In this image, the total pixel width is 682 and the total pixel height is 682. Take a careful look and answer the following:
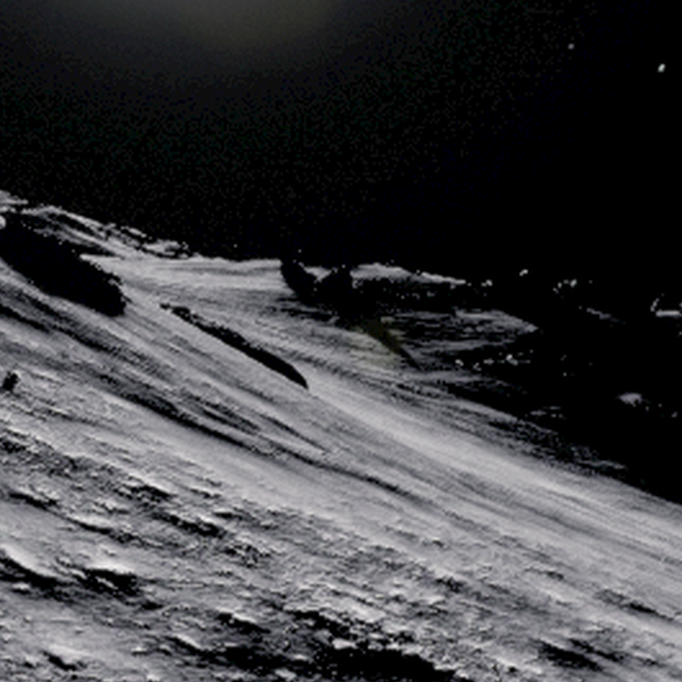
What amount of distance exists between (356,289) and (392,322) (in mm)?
11658

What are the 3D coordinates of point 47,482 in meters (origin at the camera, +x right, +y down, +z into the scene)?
(-0.99, 0.51, 2.90)

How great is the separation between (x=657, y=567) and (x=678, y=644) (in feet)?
22.6

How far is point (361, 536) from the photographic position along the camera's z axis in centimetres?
409

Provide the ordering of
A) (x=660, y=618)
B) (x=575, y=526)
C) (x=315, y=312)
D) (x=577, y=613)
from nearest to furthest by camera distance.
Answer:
(x=577, y=613), (x=660, y=618), (x=575, y=526), (x=315, y=312)

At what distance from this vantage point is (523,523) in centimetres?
871

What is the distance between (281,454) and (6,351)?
1809mm

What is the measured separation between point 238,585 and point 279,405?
18.5 feet

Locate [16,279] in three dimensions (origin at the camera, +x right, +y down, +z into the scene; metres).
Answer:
(-2.49, -0.39, 6.98)

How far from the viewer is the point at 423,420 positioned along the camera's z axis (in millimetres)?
28084

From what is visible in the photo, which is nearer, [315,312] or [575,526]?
[575,526]

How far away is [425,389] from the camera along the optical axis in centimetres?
3723

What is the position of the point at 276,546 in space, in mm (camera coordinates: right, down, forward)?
(-253, 842, 3259)

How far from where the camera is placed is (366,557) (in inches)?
145

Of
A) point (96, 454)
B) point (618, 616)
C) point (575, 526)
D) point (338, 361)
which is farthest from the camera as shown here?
point (338, 361)

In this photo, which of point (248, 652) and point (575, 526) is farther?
point (575, 526)

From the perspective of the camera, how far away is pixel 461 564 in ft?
14.6

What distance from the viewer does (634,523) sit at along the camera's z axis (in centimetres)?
2113

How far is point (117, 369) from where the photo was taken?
5.87 m

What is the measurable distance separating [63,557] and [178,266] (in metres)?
82.2

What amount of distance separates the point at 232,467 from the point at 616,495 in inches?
947

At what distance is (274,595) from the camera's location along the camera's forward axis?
268cm

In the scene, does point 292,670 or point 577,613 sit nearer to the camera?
point 292,670
